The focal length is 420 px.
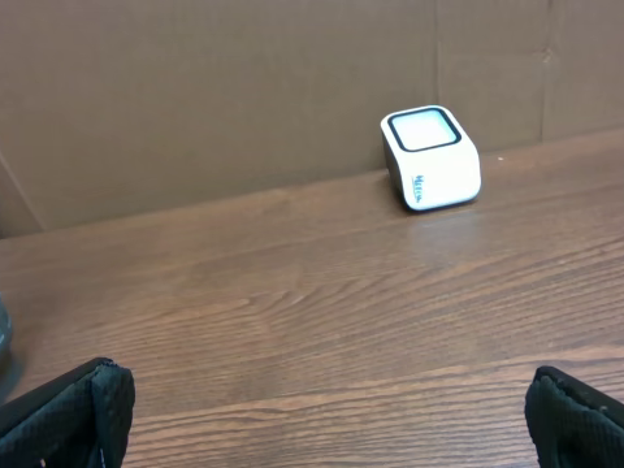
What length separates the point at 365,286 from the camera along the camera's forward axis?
1.276 ft

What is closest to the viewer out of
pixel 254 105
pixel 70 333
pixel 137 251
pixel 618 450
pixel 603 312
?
pixel 618 450

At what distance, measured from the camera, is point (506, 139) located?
600mm

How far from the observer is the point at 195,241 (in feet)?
1.757

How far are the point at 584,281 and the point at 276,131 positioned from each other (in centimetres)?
42.4

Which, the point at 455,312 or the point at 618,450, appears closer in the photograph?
the point at 618,450

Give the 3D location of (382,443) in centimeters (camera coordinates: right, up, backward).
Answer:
(4.4, -12.9, -25.6)

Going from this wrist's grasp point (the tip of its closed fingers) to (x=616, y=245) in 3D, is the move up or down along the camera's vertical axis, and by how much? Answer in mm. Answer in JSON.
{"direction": "up", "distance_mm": 24}

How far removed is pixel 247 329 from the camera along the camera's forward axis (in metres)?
0.372

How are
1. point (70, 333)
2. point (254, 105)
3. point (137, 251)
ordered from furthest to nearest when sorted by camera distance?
point (254, 105)
point (137, 251)
point (70, 333)

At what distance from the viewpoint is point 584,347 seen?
11.20 inches

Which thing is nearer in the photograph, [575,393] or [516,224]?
[575,393]

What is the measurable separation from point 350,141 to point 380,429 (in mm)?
429

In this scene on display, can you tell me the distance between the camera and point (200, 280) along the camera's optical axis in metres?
0.455

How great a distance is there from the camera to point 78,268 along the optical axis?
20.89 inches

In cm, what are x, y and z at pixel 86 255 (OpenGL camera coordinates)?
(-29.5, -2.8, -55.9)

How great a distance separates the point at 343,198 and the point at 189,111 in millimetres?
249

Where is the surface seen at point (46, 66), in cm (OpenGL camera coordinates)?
(-35.3, 22.2, -56.7)

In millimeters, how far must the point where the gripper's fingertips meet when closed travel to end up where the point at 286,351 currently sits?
252

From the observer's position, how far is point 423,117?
51.5cm

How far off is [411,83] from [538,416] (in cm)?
53.9

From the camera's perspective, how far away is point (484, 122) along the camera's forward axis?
23.16 inches

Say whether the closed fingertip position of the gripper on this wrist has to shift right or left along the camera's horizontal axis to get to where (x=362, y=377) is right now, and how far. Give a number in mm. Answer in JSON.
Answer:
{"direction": "right", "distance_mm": 34}

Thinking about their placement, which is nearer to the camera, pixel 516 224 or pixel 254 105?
pixel 516 224

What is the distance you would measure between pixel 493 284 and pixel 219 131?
425mm

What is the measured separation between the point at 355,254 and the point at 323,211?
11.2 cm

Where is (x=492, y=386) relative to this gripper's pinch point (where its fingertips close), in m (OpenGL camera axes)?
(0.117, -0.067, -0.179)
